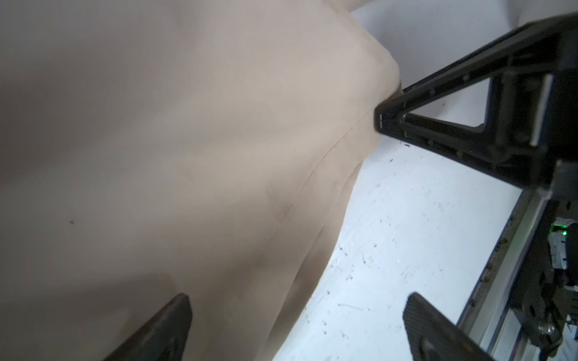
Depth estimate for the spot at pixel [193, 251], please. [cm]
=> 11.5
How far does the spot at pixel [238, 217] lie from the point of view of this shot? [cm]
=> 12.3
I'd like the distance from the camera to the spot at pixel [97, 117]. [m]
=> 0.106
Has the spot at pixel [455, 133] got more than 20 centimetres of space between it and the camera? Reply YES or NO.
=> NO.
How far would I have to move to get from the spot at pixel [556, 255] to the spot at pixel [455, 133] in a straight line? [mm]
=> 229
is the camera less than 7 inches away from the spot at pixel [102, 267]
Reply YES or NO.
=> YES.
